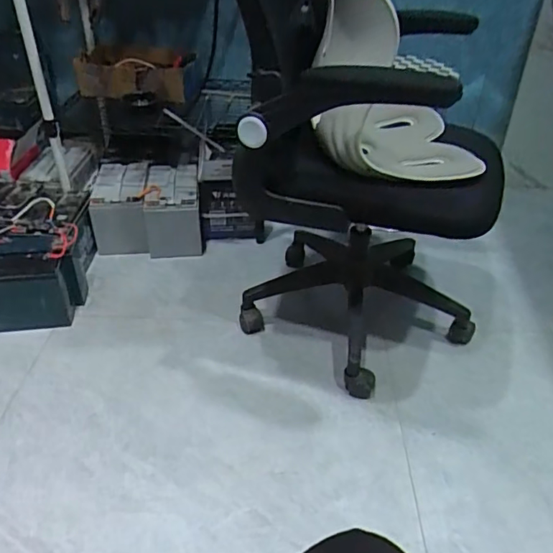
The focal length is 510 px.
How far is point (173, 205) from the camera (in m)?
1.461
